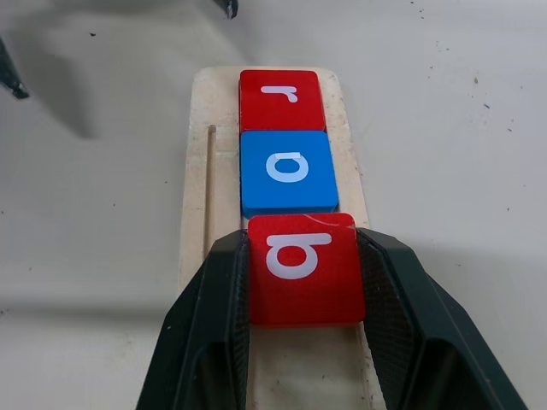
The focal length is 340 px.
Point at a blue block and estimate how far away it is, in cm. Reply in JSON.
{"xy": [287, 168], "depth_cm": 11.3}
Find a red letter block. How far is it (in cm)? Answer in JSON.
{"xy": [304, 281], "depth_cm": 8.8}
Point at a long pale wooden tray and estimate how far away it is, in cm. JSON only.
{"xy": [302, 369], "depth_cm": 9.2}
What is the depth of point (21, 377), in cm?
9.0
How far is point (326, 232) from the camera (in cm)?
9.4
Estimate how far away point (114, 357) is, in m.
0.09
